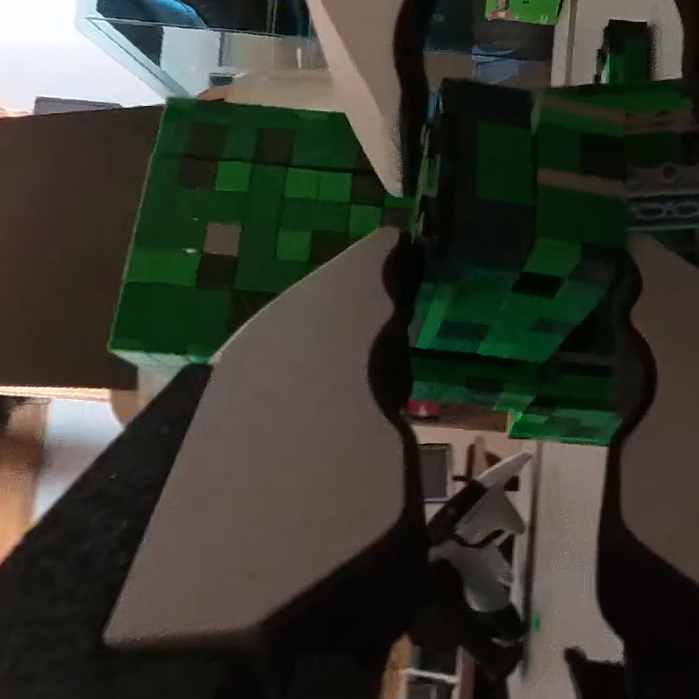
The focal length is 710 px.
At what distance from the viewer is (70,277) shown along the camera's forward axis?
2.389ft

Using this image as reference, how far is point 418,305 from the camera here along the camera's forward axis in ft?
0.43

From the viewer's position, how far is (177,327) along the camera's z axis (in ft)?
0.56

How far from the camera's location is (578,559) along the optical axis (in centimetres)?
35.1

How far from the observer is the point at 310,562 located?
0.07 meters

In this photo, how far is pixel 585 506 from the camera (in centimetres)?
33.6

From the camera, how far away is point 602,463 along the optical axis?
30.6cm
